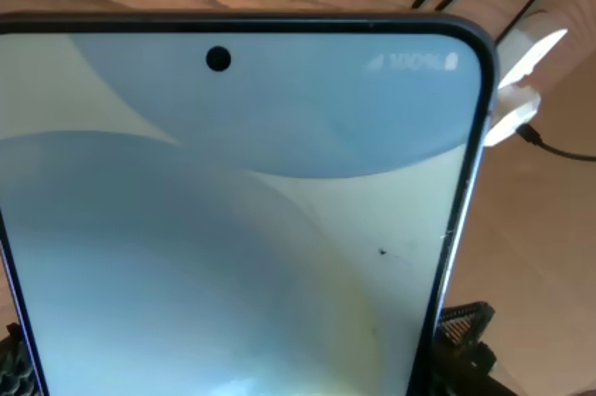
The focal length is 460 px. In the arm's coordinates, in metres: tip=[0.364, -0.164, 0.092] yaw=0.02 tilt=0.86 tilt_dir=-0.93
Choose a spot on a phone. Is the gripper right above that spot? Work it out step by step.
Phone: pixel (228, 154)
Where the gripper would land: (227, 358)
Offset right in the image ≈ 0.014 m
Offset up in the image ≈ 0.042 m
Image right, in the arm's axes = (cos(yaw), sin(yaw)) = (cos(0.02), sin(0.02)) = (1.000, 0.020)
Image up, in the arm's axes = (-sin(yaw), cos(yaw)) = (-0.020, 1.000)
Move = offset right * image right + offset up * image up = 0.014 * (1.000, 0.020) + 0.042 * (-0.020, 1.000) = (0.013, 0.042) m
Goal = tip + move = (0.364, -0.164) + (0.013, 0.042) = (0.377, -0.122) m
Length of the move = sqrt(0.013^2 + 0.042^2) = 0.044 m
Lined up (within 0.02 m)? 0.044 >= 0.02, so no
